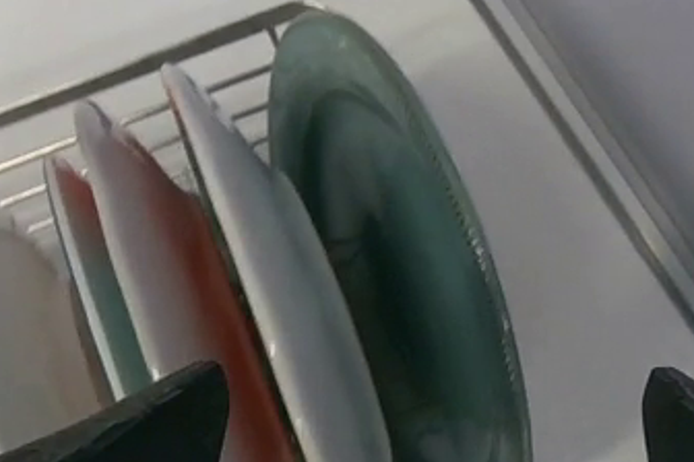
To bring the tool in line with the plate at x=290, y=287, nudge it left.
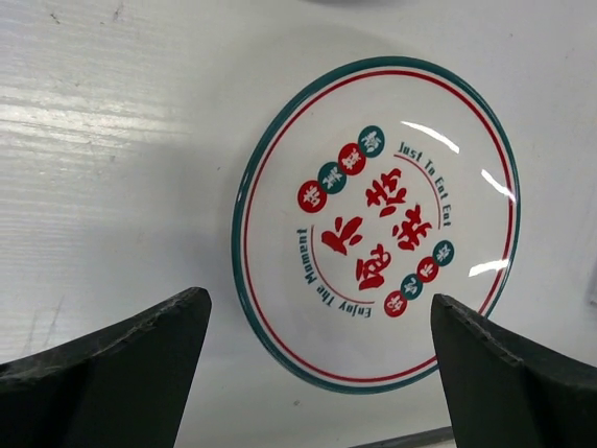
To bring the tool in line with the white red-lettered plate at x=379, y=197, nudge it right.
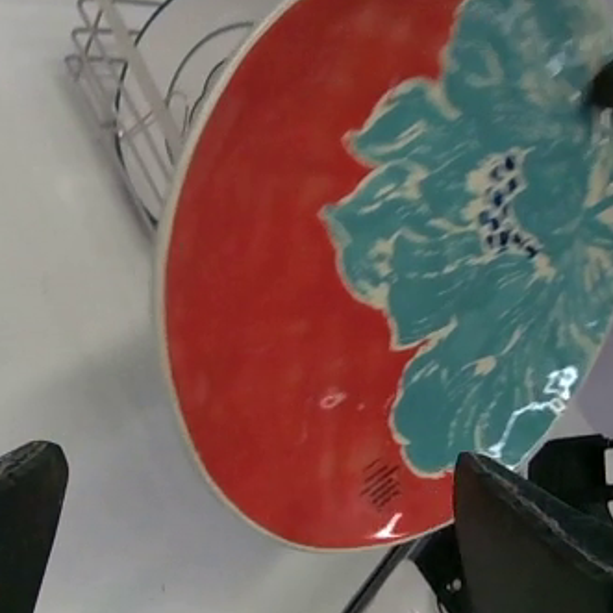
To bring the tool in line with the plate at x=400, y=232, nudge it right.
